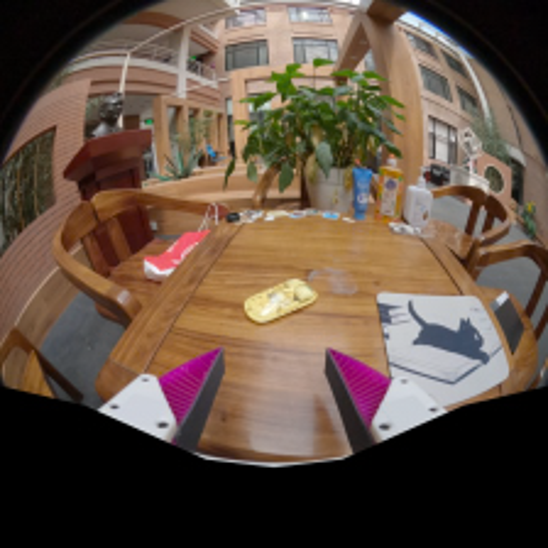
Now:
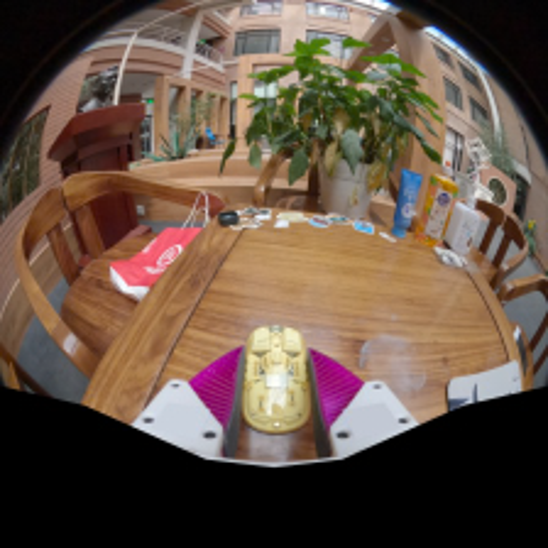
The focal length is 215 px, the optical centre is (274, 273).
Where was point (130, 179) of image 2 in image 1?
[151, 196]
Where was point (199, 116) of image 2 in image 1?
[199, 134]
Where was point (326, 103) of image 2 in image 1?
[304, 122]
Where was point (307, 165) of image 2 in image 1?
[292, 175]
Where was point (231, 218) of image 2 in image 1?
[234, 217]
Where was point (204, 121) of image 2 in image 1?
[204, 139]
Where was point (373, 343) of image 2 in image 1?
[318, 272]
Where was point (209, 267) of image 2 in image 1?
[221, 244]
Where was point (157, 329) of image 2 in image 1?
[192, 272]
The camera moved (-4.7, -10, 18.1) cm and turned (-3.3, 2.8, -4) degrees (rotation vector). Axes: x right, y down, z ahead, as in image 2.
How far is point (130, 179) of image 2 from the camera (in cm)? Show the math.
In image 1: (151, 196)
Lens distortion: too large to triangulate
Depth by eye ≈ 62.4 cm
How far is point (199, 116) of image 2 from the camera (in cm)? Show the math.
In image 1: (199, 134)
Lens distortion: too large to triangulate
Depth by eye ≈ 450.3 cm
